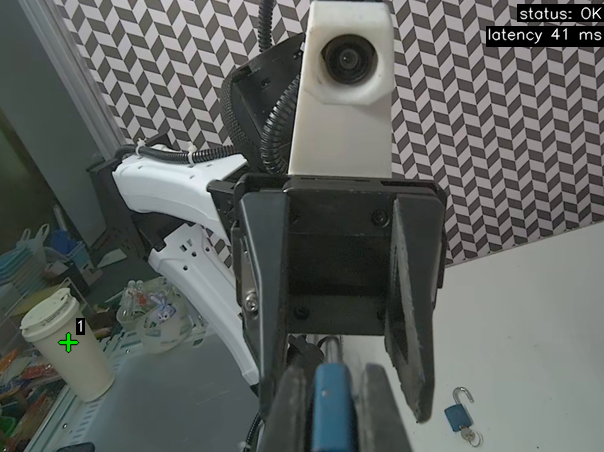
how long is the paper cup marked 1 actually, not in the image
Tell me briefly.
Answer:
It's about 7.6 inches long.
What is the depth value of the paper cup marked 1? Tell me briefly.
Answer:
That's 27.3 inches.
